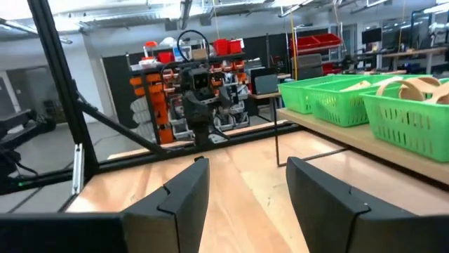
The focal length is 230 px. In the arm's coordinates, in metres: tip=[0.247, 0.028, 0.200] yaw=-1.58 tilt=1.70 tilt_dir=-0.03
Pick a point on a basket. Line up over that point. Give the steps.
Basket: at (409, 123)
Going straight down, the gripper lands: below the image
Offset right in the image ~ 0.169 m
Offset up in the image ~ 0.119 m
Image right, in the arm's axes = (cos(yaw), sin(yaw)) = (cos(-1.58), sin(-1.58)) = (-0.009, -1.000)
Image up, in the arm's axes = (-sin(yaw), cos(yaw)) = (1.000, -0.009)
Move = offset right * image right + offset up * image up = 0.169 * (-0.009, -1.000) + 0.119 * (1.000, -0.009) = (0.117, -0.170) m
Goal = tip + move = (0.247, 0.028) + (0.117, -0.170) = (0.364, -0.142) m
Length of the move = sqrt(0.117**2 + (-0.170)**2) = 0.206 m
Already lined up (within 0.02 m)? 0.206 >= 0.02, so no
